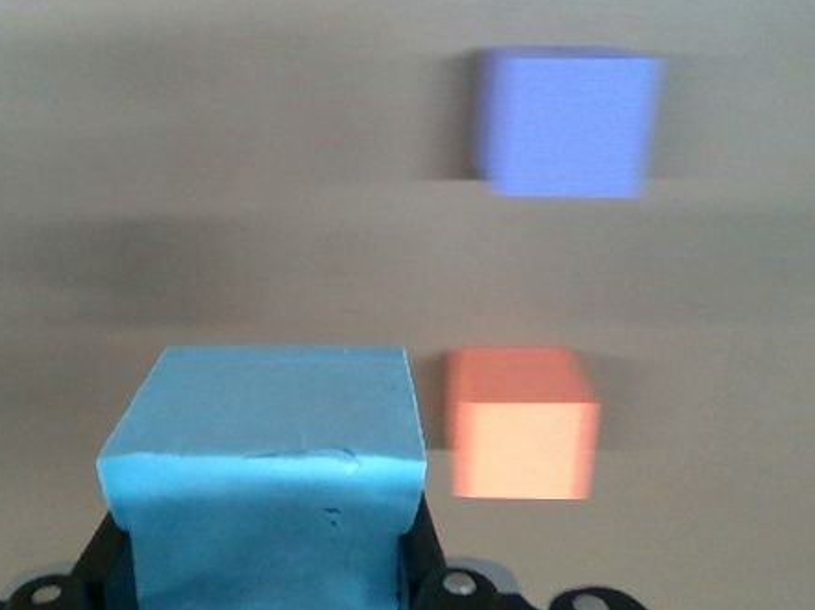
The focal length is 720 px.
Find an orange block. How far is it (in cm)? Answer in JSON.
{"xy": [522, 418], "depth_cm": 36.6}
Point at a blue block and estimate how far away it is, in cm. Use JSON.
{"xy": [263, 468], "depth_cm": 13.9}
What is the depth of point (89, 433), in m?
0.46
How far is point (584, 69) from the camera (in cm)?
30.0
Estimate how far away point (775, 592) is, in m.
0.47
